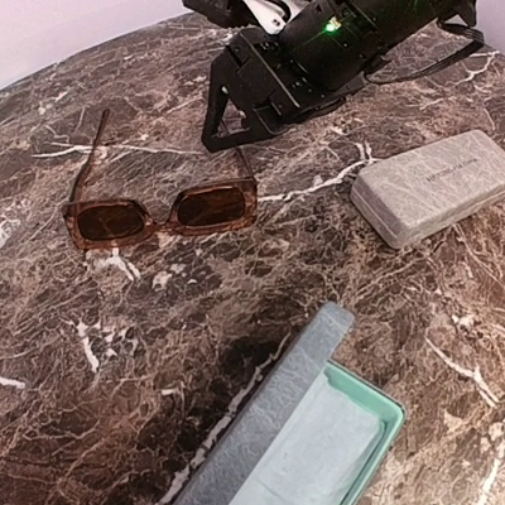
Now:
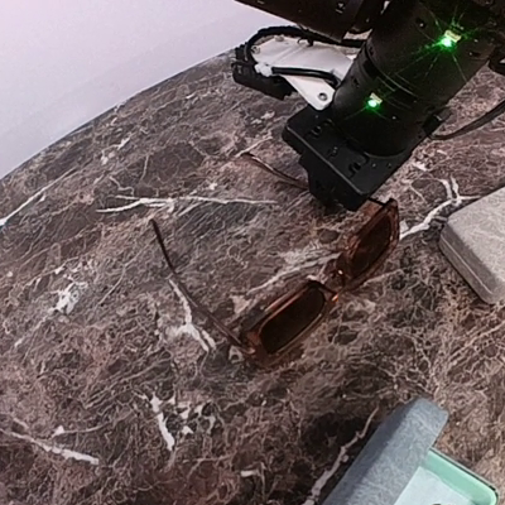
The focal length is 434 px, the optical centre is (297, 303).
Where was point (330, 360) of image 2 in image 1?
[246, 290]
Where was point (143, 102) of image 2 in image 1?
[82, 61]
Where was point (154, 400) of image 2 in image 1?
[80, 326]
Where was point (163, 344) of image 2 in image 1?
[91, 274]
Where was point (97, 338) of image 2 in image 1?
[27, 270]
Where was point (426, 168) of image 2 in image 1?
[342, 132]
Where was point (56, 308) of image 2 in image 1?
out of view
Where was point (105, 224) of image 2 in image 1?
[39, 167]
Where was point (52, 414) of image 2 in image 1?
out of view
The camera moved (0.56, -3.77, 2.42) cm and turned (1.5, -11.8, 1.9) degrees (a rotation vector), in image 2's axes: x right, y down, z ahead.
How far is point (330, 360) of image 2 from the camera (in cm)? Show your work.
Same point in image 1: (246, 290)
Lens distortion: small
Corrected for the turn = (246, 290) rotated by (-1.5, 11.8, -1.9) degrees = (335, 302)
Parallax in y = 302 - 360 = -58 px
Pixels from centre = 302 - 303 = -1 px
Depth = (focal length * move down - pixels from centre * move ahead) / parallax = (434 * (-3.77) - (-1) * 2.42) / (-58) = (-1636.18 - (-2.42)) / (-58) = -1633.76 / (-58) = 28.2 cm
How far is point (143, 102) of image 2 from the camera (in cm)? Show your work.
Same point in image 1: (82, 61)
Lens distortion: too large to triangulate
Estimated depth ~ 45.7 cm
